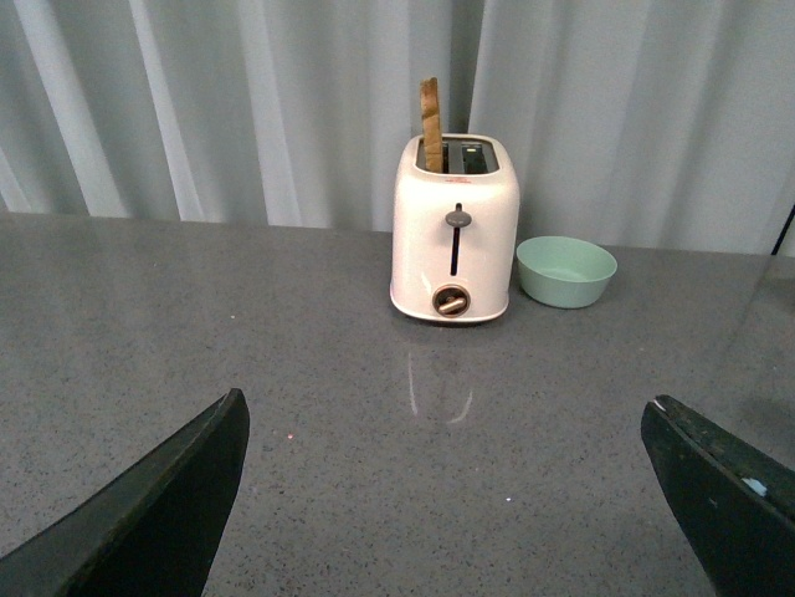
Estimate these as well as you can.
If I drew a straight line from the cream toaster near 454,229 to the sage-green bowl near 562,285, how long would it be? (in centimeters)
Around 16.8 cm.
check: width of the cream toaster near 454,229 < 20 cm?
Yep.
depth from camera for the sage-green bowl near 562,285
(in centimeters)
Around 56.9 cm.
